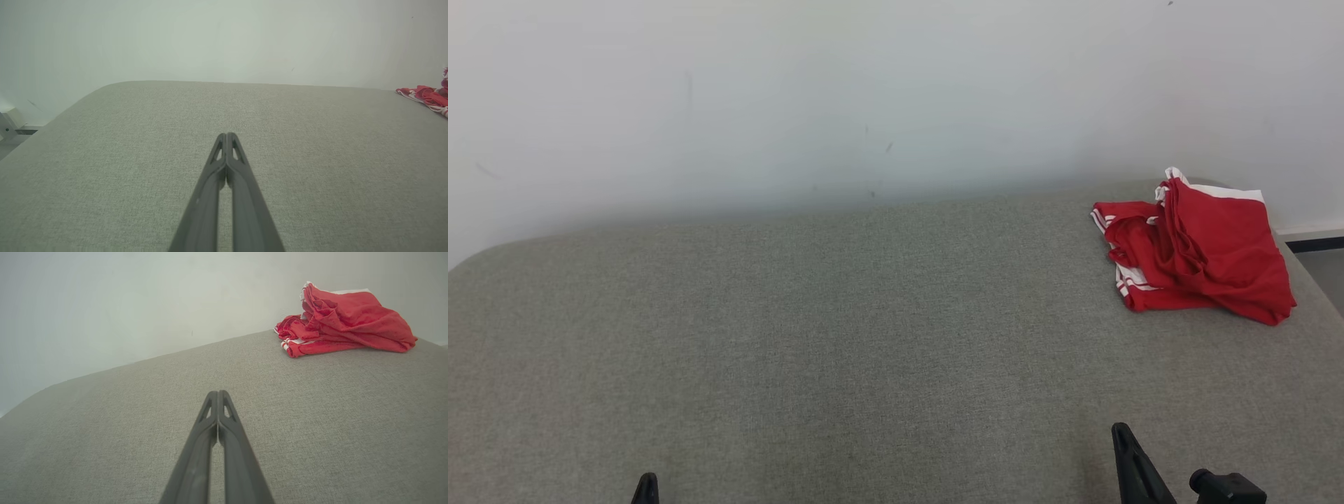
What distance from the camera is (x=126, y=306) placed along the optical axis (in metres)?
0.587

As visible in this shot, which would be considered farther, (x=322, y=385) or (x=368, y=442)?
(x=322, y=385)

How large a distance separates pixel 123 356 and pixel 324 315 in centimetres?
69.8

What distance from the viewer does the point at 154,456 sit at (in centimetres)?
20.4

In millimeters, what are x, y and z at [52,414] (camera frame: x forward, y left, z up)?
(320, 336, -46)

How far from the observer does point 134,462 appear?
0.204 m

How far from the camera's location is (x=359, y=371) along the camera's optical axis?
9.51 inches

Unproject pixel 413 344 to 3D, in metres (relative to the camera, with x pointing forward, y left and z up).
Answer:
(0.256, -0.297, 0.073)

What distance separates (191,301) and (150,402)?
44.2 cm

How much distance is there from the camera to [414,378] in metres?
0.212

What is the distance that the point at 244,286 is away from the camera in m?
0.564

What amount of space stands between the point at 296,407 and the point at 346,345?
166 millimetres

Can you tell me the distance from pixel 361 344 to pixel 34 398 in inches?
28.91

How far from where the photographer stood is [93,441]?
0.241m

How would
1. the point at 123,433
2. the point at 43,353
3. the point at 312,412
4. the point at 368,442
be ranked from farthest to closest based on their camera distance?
the point at 43,353
the point at 123,433
the point at 312,412
the point at 368,442

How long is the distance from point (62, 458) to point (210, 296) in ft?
1.865

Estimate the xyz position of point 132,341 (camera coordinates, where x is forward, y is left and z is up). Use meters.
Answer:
(0.653, 0.354, 0.192)

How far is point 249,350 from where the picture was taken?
369 mm

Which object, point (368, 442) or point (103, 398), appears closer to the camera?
point (368, 442)

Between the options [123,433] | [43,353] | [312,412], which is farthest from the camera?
[43,353]

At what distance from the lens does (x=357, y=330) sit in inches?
10.31

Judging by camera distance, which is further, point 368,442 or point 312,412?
point 312,412

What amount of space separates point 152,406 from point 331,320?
12.15 inches
